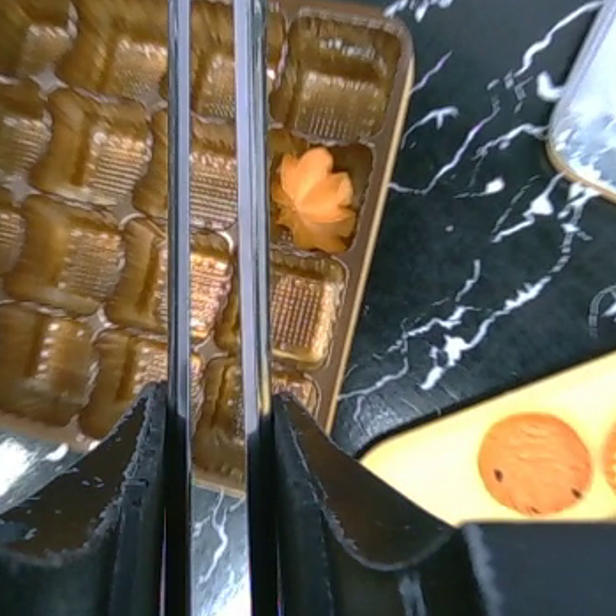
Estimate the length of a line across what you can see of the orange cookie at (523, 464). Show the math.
Physical size ≈ 4.3 cm
Edge pixels: (479, 464), (590, 464)
Size in pixels = 590 − 479 = 111 px
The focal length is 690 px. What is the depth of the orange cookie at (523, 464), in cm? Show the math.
Depth = focal length × physical size ÷ size in pixels = 690 × 4.3 ÷ 111 = 26.7 cm
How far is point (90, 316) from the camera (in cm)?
30.1
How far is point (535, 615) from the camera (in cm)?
3.1
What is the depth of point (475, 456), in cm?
28.4
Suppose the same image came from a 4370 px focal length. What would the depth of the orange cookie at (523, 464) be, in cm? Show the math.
Depth = focal length × physical size ÷ size in pixels = 4370 × 4.3 ÷ 111 = 169.3 cm
